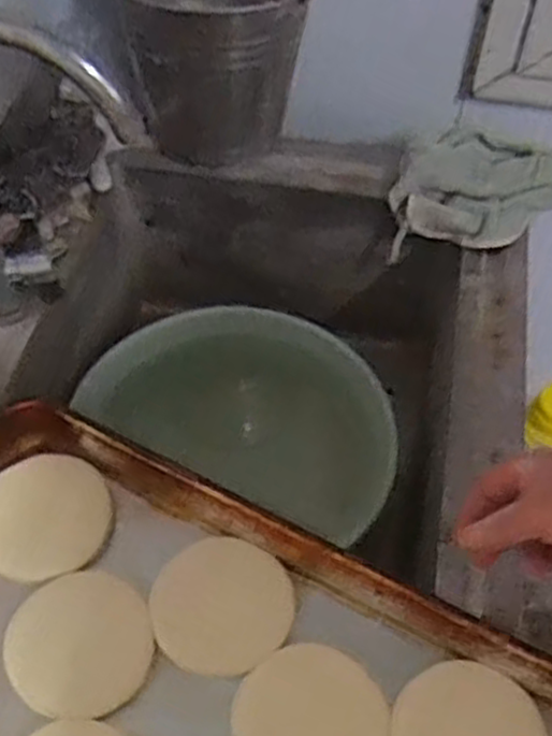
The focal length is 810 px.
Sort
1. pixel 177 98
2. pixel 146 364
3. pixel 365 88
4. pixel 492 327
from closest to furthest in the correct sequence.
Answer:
pixel 492 327, pixel 177 98, pixel 146 364, pixel 365 88

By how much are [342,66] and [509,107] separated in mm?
229

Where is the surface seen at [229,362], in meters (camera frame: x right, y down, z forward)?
(-0.057, -0.005, 0.981)

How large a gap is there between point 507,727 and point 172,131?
713mm

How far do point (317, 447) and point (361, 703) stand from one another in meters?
0.482

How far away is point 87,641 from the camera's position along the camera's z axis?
1.774 ft

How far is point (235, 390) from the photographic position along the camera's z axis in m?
0.994

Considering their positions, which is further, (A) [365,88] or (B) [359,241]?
(A) [365,88]

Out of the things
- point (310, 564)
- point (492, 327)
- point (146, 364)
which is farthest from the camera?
point (146, 364)

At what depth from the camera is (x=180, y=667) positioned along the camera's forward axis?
1.783ft

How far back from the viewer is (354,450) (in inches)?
38.02

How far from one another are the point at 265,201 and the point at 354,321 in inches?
8.28

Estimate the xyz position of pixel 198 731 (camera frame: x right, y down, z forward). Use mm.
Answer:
(-53, 245, 524)

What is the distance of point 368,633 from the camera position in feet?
1.965

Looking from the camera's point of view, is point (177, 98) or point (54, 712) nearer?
point (54, 712)

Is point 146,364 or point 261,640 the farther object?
point 146,364

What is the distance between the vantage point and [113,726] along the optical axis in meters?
0.518

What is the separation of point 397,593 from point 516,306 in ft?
1.286

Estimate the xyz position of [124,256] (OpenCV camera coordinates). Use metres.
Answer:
(-0.201, -0.145, 1.080)

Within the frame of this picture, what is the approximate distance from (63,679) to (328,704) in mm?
178

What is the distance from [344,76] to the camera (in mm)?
1126

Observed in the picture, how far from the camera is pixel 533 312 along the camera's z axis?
1387 millimetres

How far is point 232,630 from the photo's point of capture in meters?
0.561
